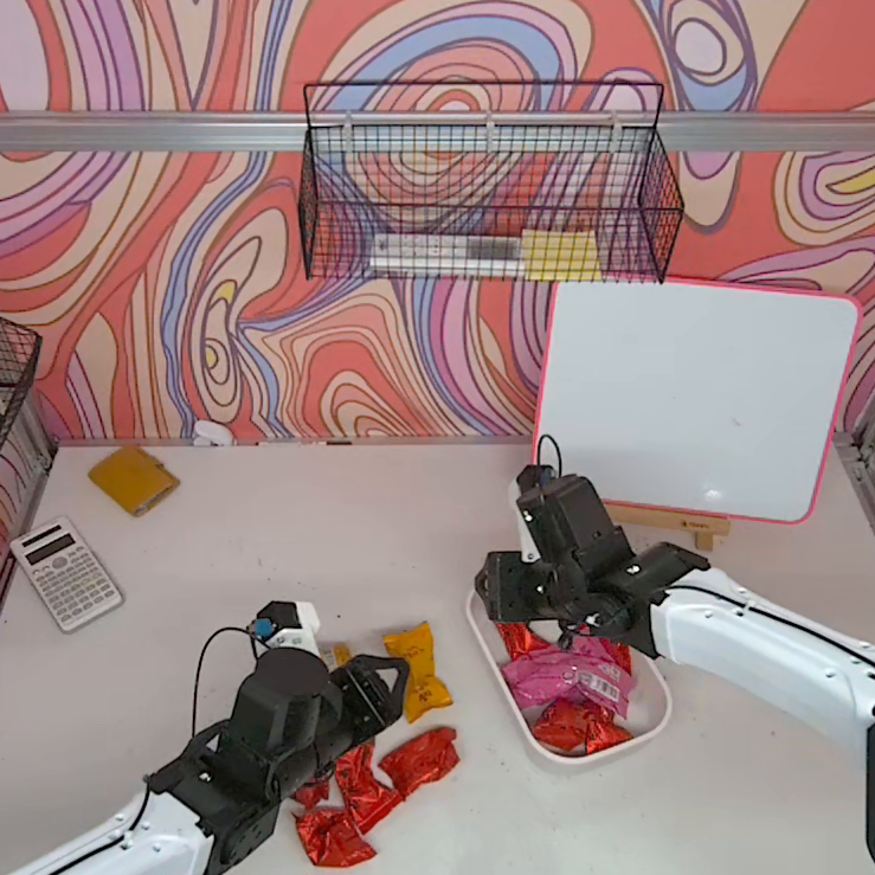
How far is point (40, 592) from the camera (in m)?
1.048
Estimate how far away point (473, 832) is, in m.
0.884
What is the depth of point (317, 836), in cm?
84.7
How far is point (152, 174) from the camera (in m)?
0.972
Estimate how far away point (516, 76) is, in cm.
89.6
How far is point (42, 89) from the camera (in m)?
0.892
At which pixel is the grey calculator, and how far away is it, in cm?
(63, 571), 106.8 cm
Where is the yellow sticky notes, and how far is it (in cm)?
(553, 255), 83.6 cm
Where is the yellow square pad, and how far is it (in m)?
(137, 481), 1.180 m
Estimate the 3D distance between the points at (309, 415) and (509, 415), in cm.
28.5
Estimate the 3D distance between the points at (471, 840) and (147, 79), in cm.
84.6
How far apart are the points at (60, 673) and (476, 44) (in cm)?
82.7
